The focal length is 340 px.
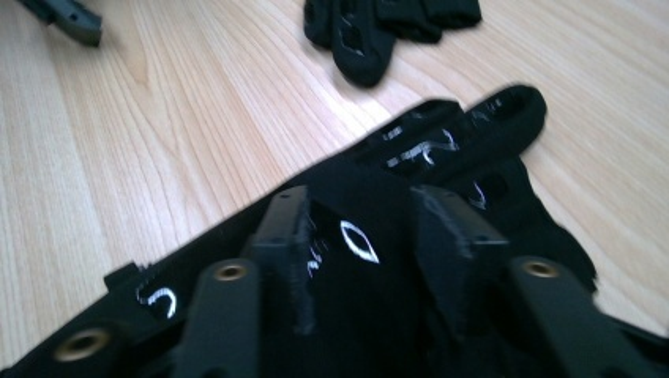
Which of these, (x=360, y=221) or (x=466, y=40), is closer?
(x=360, y=221)

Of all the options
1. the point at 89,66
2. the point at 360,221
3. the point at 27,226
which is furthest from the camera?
the point at 89,66

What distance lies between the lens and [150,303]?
92 mm

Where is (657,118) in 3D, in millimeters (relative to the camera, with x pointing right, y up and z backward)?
(150, 32, -158)

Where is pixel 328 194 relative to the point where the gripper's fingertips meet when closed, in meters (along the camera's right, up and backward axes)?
(-0.011, 0.005, -0.006)

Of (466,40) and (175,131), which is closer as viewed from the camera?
(175,131)

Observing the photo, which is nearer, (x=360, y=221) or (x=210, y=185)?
(x=360, y=221)

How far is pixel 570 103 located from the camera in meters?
0.164

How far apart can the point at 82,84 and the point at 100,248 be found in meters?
0.098

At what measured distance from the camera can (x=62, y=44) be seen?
0.637 feet

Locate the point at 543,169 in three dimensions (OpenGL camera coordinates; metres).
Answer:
(0.090, 0.008, -0.146)

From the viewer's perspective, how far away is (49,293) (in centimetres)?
12.5

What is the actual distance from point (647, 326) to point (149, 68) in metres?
0.242

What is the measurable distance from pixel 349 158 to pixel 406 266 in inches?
2.13

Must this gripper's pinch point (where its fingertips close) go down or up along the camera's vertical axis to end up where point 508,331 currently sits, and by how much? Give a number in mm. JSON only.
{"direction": "down", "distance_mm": 20}

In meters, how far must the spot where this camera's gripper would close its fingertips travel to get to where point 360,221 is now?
0.006

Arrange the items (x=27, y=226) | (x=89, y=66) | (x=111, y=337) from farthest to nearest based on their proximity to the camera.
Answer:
(x=89, y=66), (x=27, y=226), (x=111, y=337)

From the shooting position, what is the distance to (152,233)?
13.6 cm

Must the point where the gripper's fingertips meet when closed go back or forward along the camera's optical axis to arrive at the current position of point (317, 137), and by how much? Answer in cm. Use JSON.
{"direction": "forward", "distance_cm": 4.4}

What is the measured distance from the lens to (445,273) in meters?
0.079

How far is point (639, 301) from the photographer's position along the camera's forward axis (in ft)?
0.391

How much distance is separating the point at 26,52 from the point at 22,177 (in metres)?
0.089

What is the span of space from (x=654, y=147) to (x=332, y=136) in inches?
5.60

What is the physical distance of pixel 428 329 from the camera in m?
0.088

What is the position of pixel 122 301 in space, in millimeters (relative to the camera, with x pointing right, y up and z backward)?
(-57, -31, -92)

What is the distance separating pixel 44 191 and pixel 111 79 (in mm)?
67

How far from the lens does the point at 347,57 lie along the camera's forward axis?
0.171 metres
